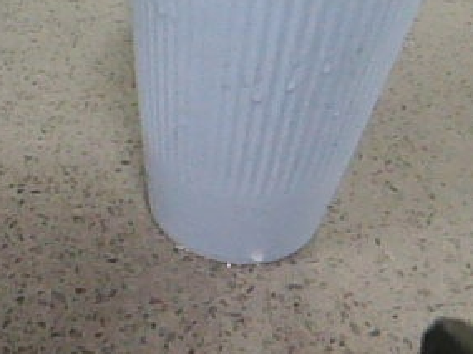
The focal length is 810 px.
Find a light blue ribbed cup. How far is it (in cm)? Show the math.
Position in the image: (259, 140)
Edge pixels: (136, 53), (407, 28)
Size in pixels = √((407 - 136)² + (53 - 28)²) = 272 px
Actual size ≈ 6.7 cm
Distance = focal length · actual size / size in pixels = 810 · 6.7 / 272 = 20.0 cm
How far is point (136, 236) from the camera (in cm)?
25.1
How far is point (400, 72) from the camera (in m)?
0.335
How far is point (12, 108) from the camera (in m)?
0.299
